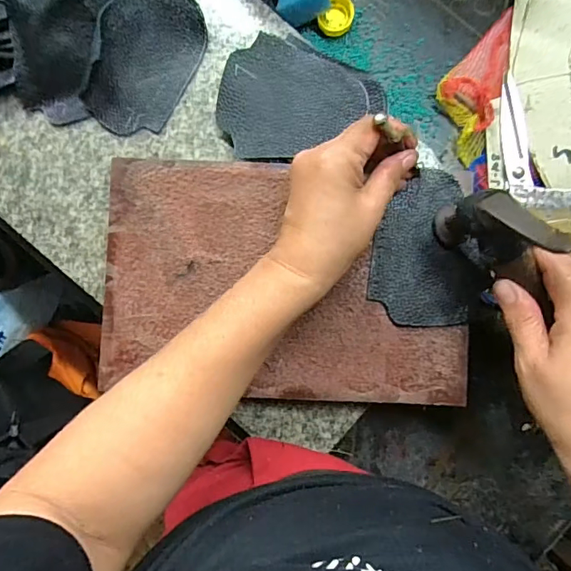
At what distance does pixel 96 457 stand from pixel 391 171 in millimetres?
252

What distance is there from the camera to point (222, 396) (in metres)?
0.292

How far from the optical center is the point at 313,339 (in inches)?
14.16

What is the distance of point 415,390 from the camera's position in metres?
0.358

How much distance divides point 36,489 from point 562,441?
29.2cm

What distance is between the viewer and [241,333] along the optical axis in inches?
11.42

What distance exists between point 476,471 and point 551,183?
0.246 metres

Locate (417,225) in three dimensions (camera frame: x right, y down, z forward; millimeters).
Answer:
(100, -46, 358)

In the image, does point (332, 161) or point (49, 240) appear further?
point (49, 240)

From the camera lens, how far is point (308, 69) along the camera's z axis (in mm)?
367

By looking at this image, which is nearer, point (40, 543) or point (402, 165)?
point (40, 543)

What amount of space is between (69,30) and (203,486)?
37.8cm

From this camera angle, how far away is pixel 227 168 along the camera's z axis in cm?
36.0

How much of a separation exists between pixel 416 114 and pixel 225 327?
10.04 inches

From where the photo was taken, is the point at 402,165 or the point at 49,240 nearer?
the point at 402,165

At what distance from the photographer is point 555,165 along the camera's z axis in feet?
1.250

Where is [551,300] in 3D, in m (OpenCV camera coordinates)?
(0.163, 0.009, 0.287)

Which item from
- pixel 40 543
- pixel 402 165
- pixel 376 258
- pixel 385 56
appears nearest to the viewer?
pixel 40 543

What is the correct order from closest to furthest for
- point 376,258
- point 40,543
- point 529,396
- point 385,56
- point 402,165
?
point 40,543 < point 529,396 < point 402,165 < point 376,258 < point 385,56

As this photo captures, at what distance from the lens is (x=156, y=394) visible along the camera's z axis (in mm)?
276

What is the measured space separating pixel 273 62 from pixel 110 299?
225 mm

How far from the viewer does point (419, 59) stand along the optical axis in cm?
40.2

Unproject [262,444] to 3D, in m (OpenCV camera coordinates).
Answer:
(-0.018, 0.124, 0.368)
